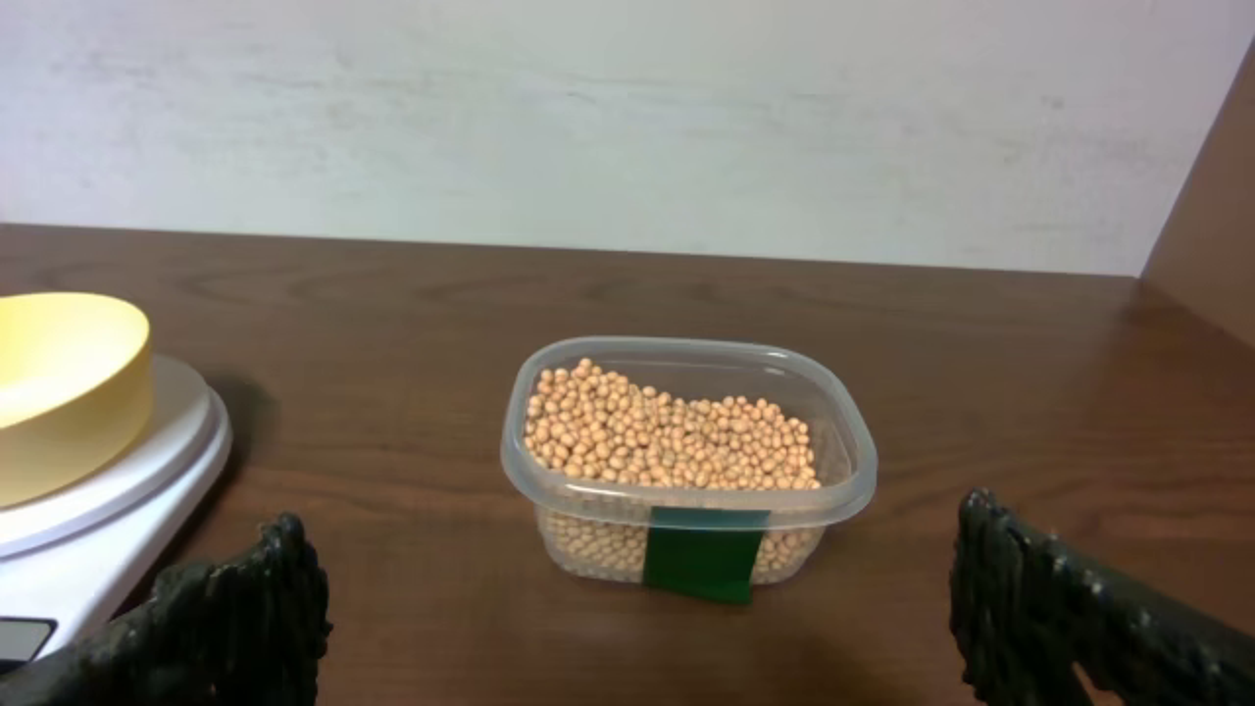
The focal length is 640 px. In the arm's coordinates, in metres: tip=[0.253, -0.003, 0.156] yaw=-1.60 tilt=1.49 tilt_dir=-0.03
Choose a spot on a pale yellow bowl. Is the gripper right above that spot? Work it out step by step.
Pale yellow bowl: pixel (67, 403)
Spot straight below the gripper: below the image
Gap right in the image ≈ -0.217 m
Gap up in the image ≈ 0.139 m
Image right, in the arm's axes = (cos(yaw), sin(yaw)) = (cos(-1.60), sin(-1.60)) = (-0.029, -1.000)
Image up, in the arm's axes = (-sin(yaw), cos(yaw)) = (1.000, -0.029)
Move = gap right · image right + gap up · image up = -0.217 · (-0.029, -1.000) + 0.139 · (1.000, -0.029) = (0.145, 0.213) m
New position = tip + move = (0.253, -0.003) + (0.145, 0.213) = (0.398, 0.210) m
Length of the move = √(0.145² + 0.213²) = 0.258 m
Lined up (within 0.02 m)? 0.258 ≥ 0.02, so no
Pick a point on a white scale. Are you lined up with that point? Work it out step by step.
White scale: pixel (85, 538)
Spot straight below the gripper: below the image
Gap right in the image ≈ -0.221 m
Gap up in the image ≈ 0.126 m
Image right, in the arm's axes = (cos(yaw), sin(yaw)) = (cos(-1.60), sin(-1.60)) = (-0.029, -1.000)
Image up, in the arm's axes = (-sin(yaw), cos(yaw)) = (1.000, -0.029)
Move = gap right · image right + gap up · image up = -0.221 · (-0.029, -1.000) + 0.126 · (1.000, -0.029) = (0.132, 0.217) m
New position = tip + move = (0.253, -0.003) + (0.132, 0.217) = (0.385, 0.214) m
Length of the move = √(0.132² + 0.217²) = 0.254 m
Lined up (within 0.02 m)? 0.254 ≥ 0.02, so no
